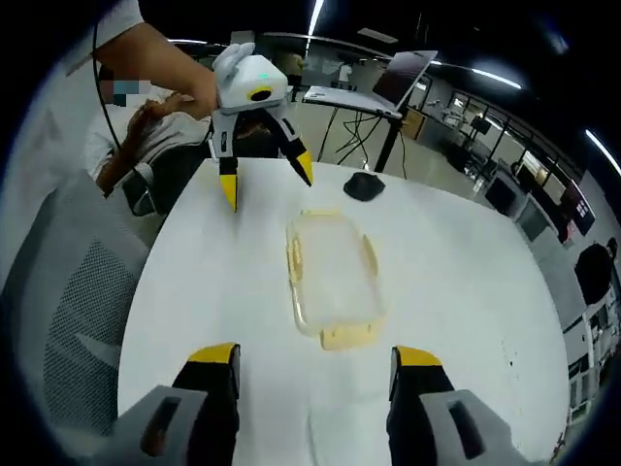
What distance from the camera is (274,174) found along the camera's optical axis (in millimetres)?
391

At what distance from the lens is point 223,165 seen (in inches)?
8.51

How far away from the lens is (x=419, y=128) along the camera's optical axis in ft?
10.515

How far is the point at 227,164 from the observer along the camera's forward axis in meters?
0.218

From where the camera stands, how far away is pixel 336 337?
0.203 m

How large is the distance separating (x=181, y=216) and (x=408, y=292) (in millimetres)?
367

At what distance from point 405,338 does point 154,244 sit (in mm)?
367

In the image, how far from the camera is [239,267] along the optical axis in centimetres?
24.4

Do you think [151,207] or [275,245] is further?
[151,207]

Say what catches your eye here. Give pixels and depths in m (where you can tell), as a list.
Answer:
- container (330, 277): 0.258 m
- mesh chair (73, 291)

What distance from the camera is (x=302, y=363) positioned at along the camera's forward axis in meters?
0.184

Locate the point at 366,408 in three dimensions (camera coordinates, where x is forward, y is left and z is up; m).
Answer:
(0.158, -0.056, -0.166)

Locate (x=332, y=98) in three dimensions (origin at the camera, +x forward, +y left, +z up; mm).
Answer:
(458, -58, 415)

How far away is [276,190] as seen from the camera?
0.356 meters

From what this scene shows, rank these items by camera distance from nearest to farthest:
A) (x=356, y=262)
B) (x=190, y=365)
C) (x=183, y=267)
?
(x=190, y=365) → (x=183, y=267) → (x=356, y=262)

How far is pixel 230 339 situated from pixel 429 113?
5329 mm

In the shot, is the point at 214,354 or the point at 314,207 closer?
the point at 214,354

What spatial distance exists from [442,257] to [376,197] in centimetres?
18.0
